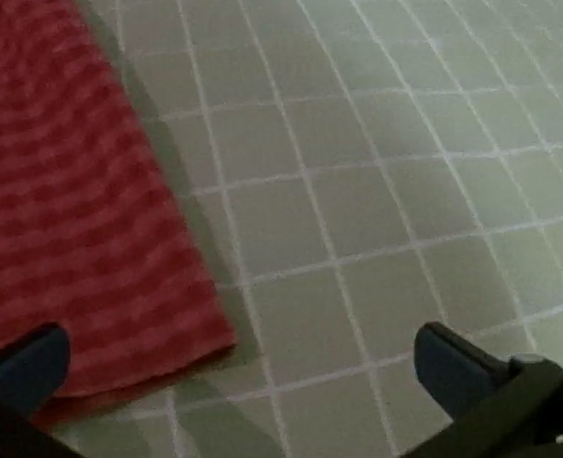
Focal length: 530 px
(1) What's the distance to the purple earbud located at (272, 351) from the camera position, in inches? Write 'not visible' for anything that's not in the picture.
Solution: not visible
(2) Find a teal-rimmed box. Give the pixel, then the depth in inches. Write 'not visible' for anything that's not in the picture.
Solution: not visible
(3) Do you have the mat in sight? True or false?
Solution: True
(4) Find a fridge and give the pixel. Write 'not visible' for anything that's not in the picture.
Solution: not visible
